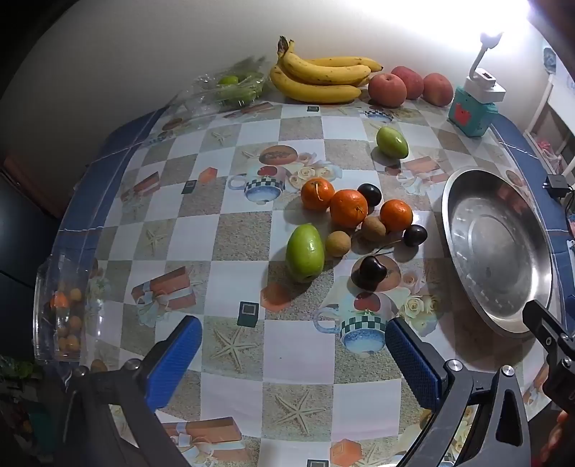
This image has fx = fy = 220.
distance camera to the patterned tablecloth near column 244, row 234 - 9.8 inches
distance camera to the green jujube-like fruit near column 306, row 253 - 7.6 inches
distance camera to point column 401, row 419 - 5.9 inches
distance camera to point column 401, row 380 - 6.6 inches
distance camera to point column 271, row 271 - 8.9 inches
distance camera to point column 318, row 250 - 7.8 inches
